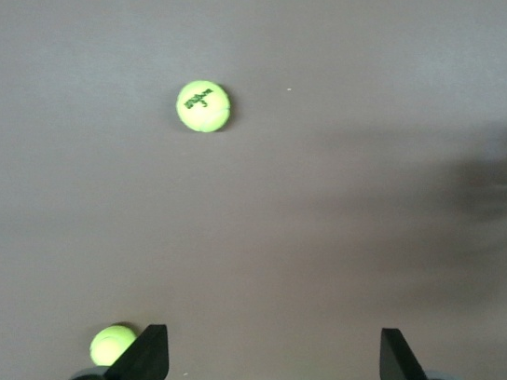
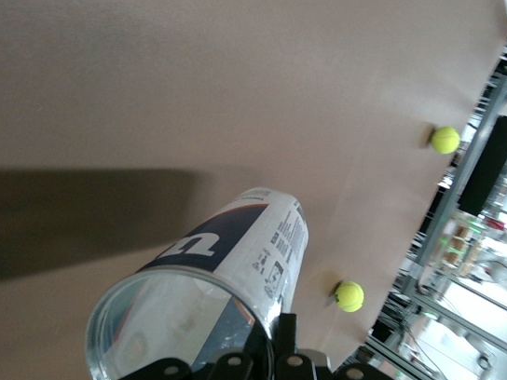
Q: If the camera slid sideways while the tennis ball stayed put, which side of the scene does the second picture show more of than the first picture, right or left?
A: left
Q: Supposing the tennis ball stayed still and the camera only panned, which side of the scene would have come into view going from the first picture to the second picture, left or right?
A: left
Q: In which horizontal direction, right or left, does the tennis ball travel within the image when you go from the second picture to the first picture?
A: left
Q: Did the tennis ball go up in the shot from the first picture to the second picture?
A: no
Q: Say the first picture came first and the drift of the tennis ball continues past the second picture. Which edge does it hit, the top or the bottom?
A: the bottom
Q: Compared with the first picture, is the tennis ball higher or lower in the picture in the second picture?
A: lower
